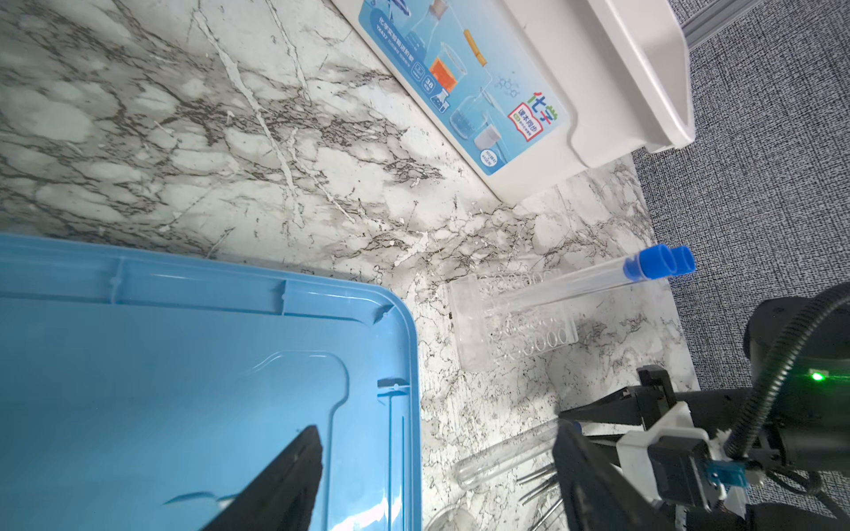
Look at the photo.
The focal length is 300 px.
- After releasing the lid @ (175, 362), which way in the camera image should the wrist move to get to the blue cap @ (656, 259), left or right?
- right
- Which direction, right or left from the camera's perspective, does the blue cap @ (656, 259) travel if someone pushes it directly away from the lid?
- right
